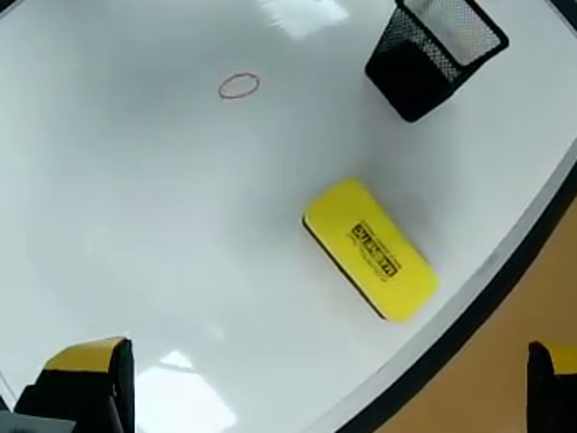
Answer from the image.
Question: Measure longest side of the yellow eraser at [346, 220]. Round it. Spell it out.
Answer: Eleven centimetres

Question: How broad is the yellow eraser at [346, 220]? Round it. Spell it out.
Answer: Five centimetres

